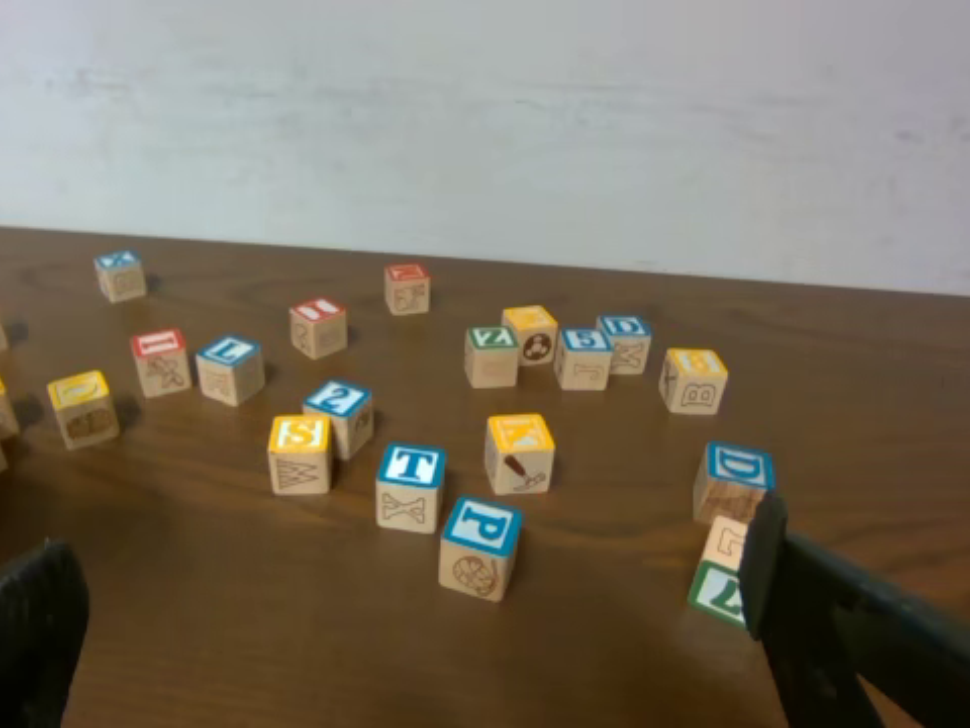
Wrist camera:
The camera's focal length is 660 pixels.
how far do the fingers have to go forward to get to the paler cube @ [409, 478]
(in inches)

~7.5 inches

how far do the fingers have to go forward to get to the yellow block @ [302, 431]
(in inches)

~8.9 inches

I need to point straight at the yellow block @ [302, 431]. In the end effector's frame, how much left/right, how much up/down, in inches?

2.3 inches left; 4.2 inches down

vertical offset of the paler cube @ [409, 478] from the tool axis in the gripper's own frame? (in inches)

4.3 inches down

